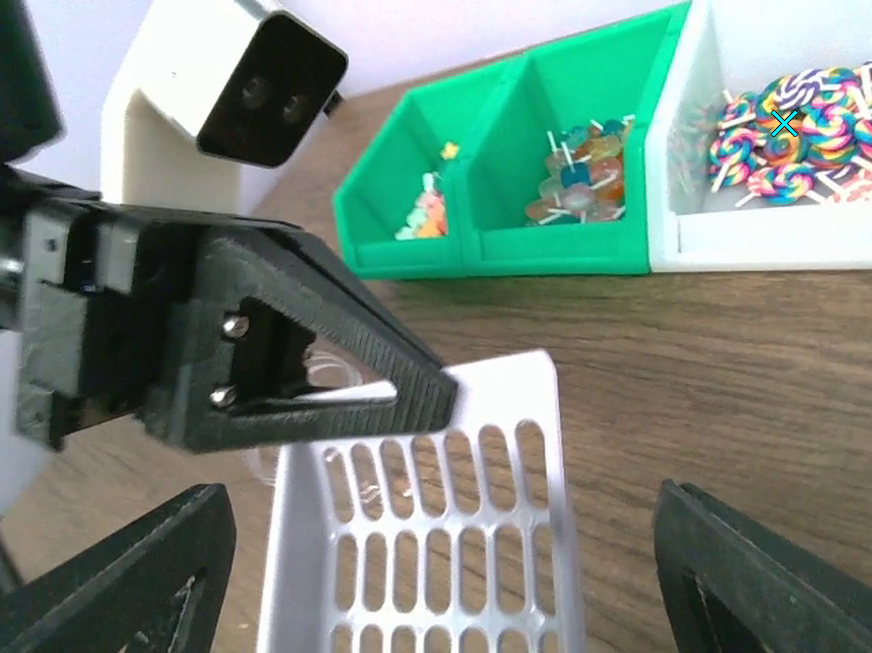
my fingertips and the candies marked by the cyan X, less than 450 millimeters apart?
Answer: Yep.
